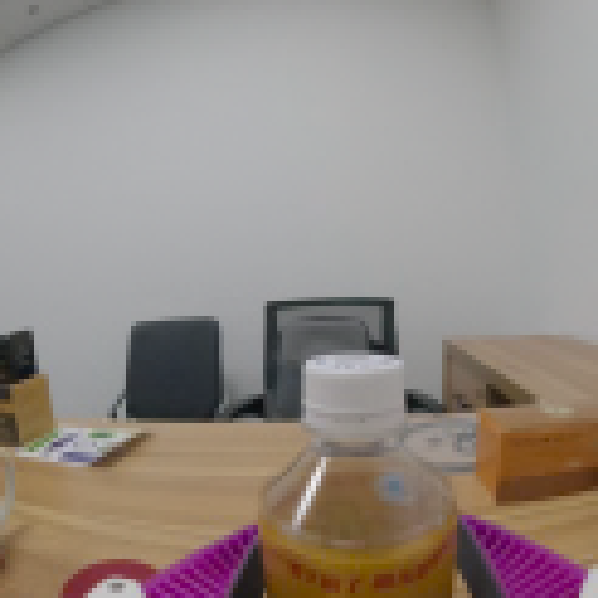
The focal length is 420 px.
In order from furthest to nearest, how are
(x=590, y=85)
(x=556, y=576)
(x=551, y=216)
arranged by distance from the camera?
(x=551, y=216) → (x=590, y=85) → (x=556, y=576)

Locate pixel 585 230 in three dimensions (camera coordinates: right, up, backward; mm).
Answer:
(942, 264, -1181)

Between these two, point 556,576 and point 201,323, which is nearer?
point 556,576

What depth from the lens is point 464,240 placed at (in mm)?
1697

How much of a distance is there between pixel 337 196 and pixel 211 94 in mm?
759

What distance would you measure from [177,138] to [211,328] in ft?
2.844

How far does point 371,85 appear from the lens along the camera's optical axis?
1.698 m

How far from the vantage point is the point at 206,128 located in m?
1.736

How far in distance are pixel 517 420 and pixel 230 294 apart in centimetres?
149.3

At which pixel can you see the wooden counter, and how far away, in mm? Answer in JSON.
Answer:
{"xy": [551, 512], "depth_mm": 292}

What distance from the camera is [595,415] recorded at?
0.320m

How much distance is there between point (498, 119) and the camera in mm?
1673

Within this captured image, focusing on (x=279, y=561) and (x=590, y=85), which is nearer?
(x=279, y=561)

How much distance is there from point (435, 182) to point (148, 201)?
1230mm

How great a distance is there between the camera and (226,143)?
5.691 feet

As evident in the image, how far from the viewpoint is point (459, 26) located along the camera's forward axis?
166.8 centimetres

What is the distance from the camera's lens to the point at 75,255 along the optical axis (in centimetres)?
177.5

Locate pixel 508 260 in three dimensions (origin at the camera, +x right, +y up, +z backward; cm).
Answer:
(89.5, 19.2, -168.8)
